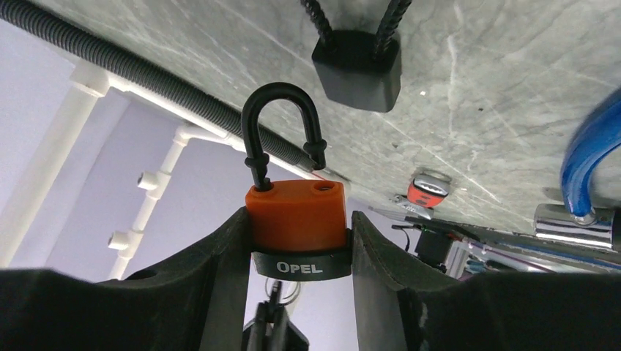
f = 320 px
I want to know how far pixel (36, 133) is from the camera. 570mm
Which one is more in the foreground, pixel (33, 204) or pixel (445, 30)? pixel (445, 30)
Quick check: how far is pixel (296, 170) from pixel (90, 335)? 445mm
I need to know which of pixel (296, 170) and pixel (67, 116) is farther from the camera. pixel (296, 170)
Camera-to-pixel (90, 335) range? 43mm
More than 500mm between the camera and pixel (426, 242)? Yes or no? yes
